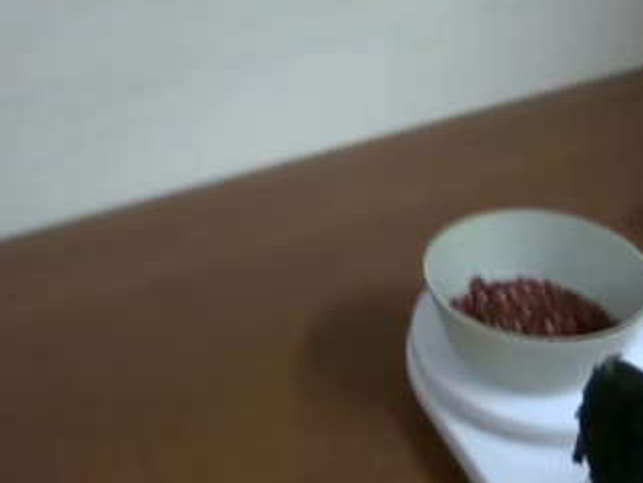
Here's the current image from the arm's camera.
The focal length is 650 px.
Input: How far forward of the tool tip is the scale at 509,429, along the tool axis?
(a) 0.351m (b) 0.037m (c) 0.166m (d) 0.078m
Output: (c)
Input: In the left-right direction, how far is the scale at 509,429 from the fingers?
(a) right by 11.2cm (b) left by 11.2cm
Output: (a)
